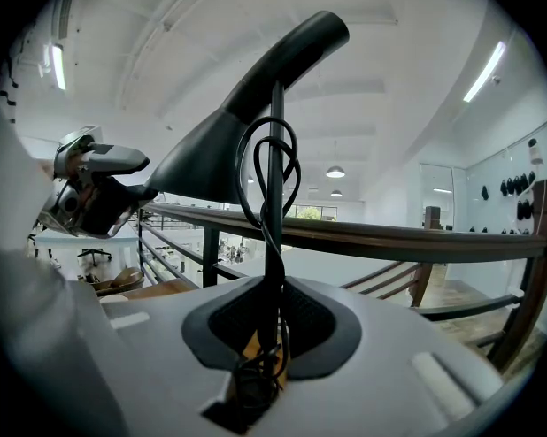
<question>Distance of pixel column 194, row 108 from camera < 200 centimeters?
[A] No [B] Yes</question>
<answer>[A] No</answer>
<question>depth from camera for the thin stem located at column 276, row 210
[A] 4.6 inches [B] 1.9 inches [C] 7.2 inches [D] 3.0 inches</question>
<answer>[A] 4.6 inches</answer>
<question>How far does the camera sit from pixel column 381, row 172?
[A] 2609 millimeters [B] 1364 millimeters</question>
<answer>[A] 2609 millimeters</answer>
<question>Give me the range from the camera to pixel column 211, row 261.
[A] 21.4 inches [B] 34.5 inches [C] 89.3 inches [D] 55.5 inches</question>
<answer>[A] 21.4 inches</answer>
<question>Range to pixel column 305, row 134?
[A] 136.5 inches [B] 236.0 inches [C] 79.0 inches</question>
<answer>[A] 136.5 inches</answer>
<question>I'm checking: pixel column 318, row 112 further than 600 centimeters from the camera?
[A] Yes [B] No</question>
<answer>[B] No</answer>
